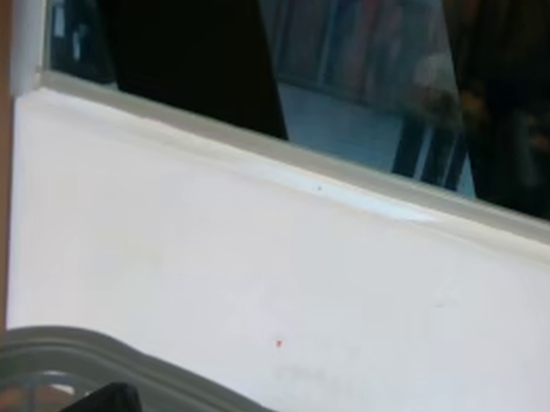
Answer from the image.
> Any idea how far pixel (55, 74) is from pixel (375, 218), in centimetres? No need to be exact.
Around 40 centimetres.
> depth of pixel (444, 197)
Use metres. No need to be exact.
Around 0.67 metres.
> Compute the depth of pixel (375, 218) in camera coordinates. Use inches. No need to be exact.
About 27 inches from the camera.
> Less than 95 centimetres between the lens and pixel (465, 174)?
Yes
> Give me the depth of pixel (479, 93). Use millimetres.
633 millimetres.
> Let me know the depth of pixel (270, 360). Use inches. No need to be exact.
Depth: 31 inches.
